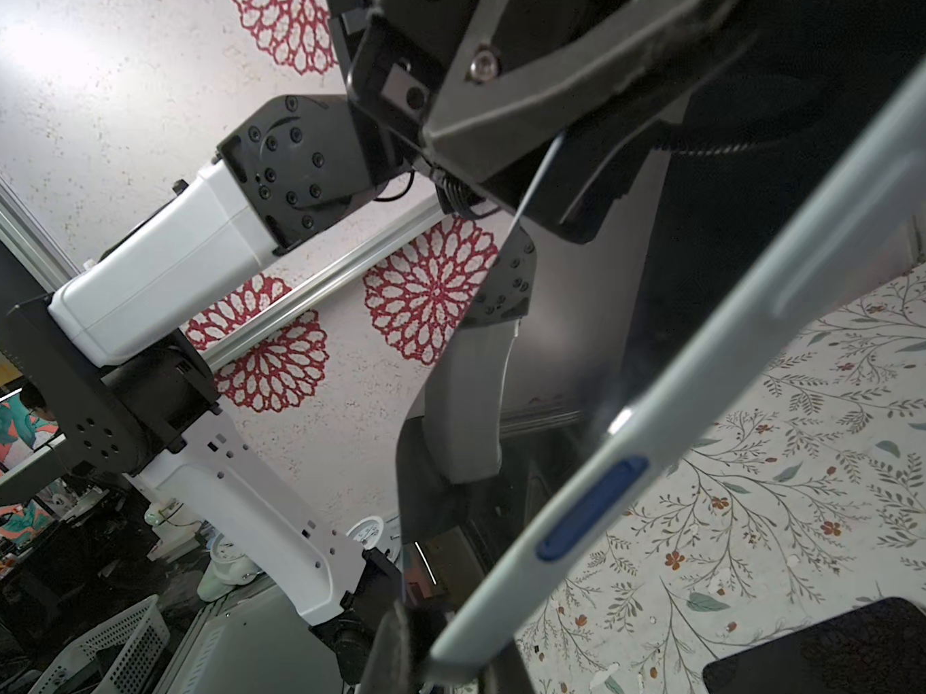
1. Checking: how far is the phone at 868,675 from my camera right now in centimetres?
about 30 centimetres
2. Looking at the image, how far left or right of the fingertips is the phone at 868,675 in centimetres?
right by 27 centimetres
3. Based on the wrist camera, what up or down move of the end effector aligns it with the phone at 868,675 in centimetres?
down by 20 centimetres
